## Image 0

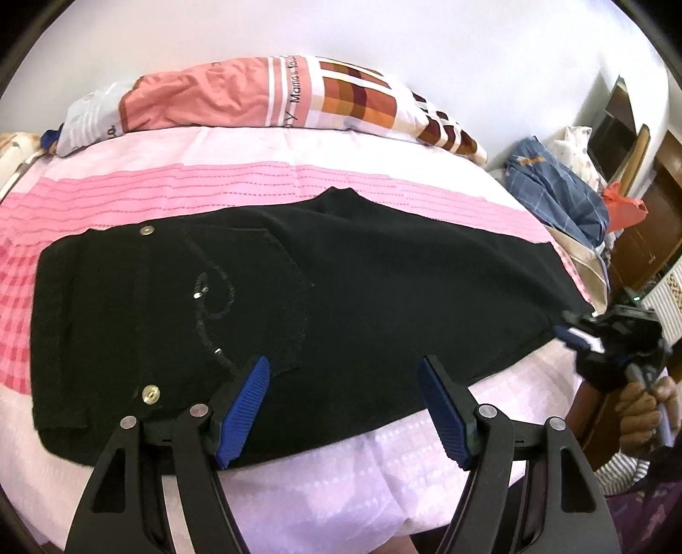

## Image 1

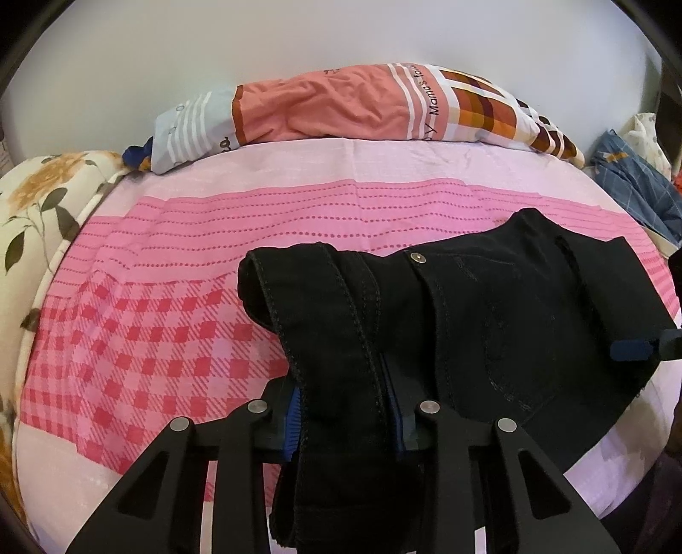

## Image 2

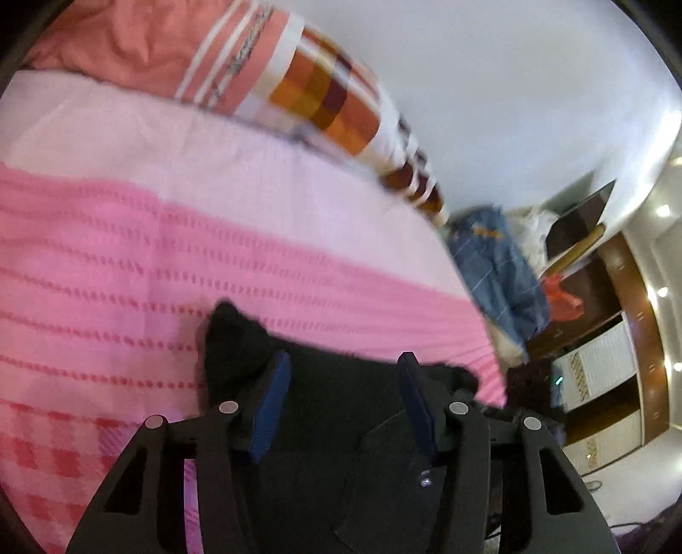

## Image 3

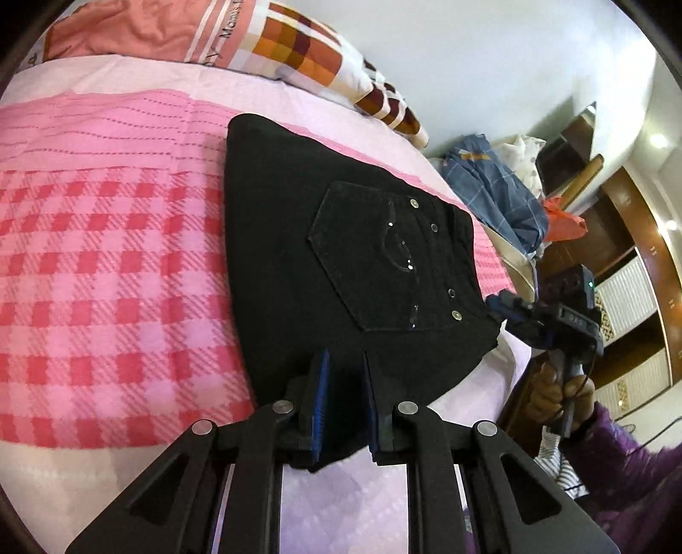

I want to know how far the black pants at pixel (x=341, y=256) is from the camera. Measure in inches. 6.4 inches
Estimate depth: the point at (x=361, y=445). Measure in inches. 4.5 inches
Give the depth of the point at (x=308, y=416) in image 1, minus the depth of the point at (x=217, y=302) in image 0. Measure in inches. -2.6 inches
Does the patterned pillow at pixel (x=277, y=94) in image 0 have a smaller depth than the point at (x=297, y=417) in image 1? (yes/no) no
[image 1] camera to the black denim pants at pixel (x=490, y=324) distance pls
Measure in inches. 5.5 inches
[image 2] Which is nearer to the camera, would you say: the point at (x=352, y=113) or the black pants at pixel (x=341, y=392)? the black pants at pixel (x=341, y=392)
